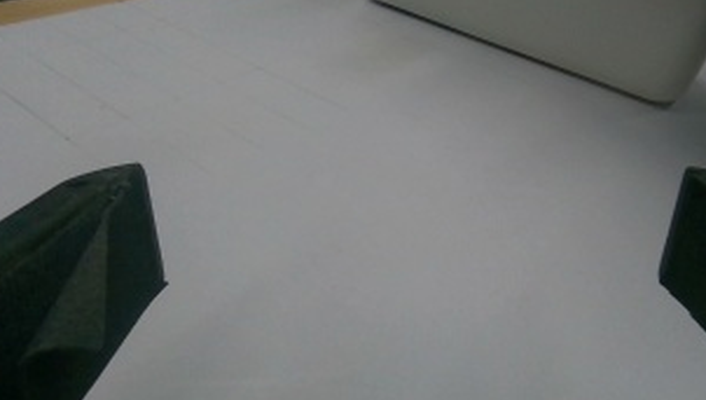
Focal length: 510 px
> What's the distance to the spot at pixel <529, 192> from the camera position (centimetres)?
around 24.9cm
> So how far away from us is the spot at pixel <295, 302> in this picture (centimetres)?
around 18.9cm
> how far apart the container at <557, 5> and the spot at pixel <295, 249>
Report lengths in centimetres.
around 25.4cm
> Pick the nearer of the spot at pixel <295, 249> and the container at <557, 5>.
the spot at pixel <295, 249>
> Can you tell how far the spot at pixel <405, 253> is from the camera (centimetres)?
around 21.1cm
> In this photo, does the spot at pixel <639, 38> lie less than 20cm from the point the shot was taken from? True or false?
false
